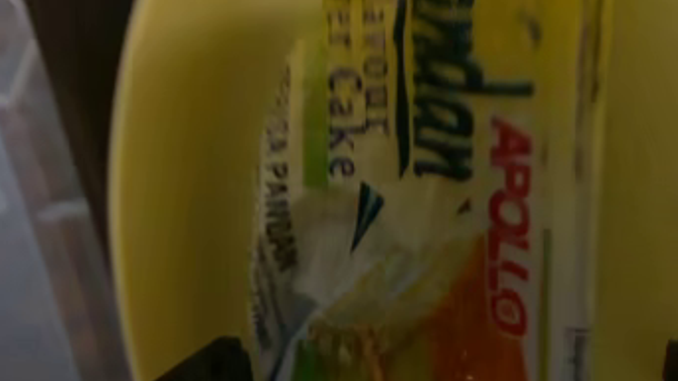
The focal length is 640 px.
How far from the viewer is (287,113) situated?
0.093m

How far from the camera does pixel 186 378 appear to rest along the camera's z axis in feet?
0.277

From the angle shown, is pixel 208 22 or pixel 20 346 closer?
pixel 208 22

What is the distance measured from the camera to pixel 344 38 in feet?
0.306

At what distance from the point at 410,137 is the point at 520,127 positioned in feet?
0.052

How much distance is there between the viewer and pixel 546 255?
0.088 metres

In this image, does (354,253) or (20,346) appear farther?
(20,346)

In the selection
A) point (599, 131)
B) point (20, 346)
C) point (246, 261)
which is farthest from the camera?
point (20, 346)

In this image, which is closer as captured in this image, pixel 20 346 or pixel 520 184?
pixel 520 184

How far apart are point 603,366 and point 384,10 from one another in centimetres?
6.6

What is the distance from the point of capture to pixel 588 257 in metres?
0.086

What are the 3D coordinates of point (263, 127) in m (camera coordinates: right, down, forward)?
(-0.010, -0.009, 0.095)

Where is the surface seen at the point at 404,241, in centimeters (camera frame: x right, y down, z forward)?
(0.9, 0.7, 8.9)

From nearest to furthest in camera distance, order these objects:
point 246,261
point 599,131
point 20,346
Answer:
1. point 599,131
2. point 246,261
3. point 20,346

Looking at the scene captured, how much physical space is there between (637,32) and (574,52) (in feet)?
0.065

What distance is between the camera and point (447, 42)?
3.65 inches

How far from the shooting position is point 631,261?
9.8cm

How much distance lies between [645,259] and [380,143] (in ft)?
0.154

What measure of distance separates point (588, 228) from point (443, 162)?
22 millimetres

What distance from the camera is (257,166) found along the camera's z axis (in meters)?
0.100

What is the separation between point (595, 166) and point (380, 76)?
0.108ft

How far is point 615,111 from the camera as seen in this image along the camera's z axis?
9.7 cm

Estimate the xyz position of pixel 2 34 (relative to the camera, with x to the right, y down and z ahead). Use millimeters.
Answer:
(-63, -30, 132)
